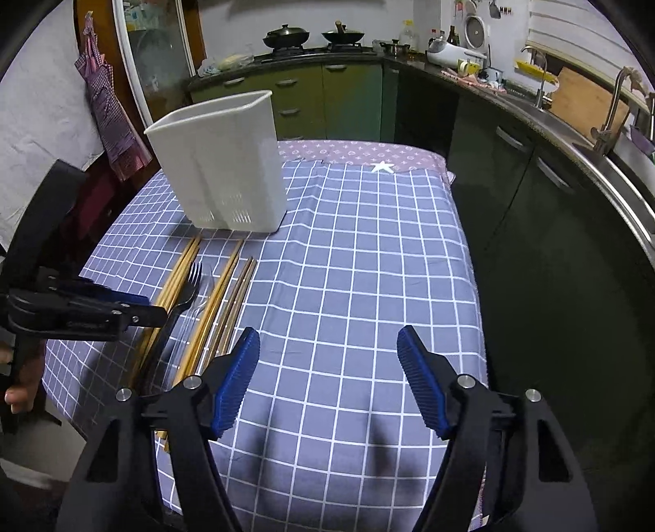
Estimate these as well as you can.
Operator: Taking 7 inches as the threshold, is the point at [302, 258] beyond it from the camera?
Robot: Yes.
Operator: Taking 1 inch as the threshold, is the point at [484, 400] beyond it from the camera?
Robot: Yes.
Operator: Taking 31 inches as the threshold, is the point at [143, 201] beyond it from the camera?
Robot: No.
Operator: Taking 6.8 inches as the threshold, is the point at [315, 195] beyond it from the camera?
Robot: Yes.
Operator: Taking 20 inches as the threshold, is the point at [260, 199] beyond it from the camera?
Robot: No.
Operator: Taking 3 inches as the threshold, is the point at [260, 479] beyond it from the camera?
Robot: Yes.
